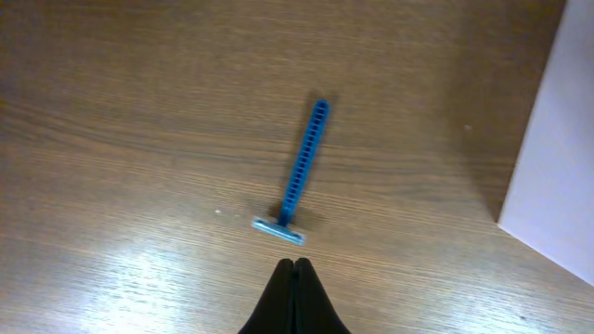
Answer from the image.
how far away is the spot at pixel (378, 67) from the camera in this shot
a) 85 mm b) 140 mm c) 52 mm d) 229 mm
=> d)
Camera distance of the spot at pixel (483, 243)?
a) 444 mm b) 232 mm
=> b)
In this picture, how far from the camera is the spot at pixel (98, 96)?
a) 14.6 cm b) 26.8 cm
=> b)
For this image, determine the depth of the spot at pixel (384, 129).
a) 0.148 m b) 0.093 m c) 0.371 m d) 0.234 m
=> d)
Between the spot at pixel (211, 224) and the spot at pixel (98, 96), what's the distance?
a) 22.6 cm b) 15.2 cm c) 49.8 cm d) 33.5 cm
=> b)
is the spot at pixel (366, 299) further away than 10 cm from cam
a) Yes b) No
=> a)
